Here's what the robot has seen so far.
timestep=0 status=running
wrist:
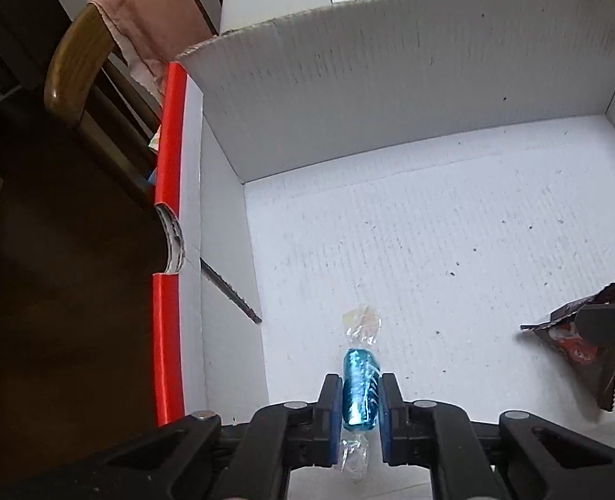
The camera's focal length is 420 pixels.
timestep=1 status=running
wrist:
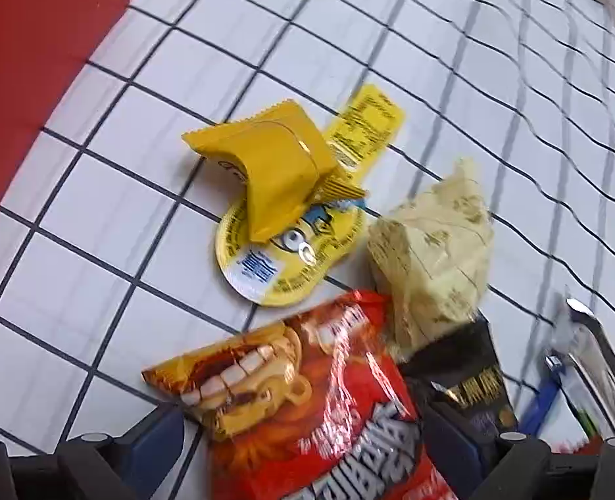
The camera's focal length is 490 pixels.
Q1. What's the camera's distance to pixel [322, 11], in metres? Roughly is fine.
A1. 0.25m

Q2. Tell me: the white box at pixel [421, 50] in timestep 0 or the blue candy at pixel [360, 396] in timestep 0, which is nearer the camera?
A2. The blue candy

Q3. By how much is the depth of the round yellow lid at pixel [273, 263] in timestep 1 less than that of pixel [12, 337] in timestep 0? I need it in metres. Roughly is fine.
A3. 0.99m

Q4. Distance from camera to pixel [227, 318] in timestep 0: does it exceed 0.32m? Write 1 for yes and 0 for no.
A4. 0

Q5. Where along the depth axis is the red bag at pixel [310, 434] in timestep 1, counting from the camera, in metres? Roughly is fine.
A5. 0.16m

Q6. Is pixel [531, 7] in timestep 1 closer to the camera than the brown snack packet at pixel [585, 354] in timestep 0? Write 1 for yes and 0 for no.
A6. 0

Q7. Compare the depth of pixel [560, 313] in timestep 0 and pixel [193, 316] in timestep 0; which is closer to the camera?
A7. Pixel [193, 316] in timestep 0

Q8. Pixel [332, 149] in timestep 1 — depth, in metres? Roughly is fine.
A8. 0.19m

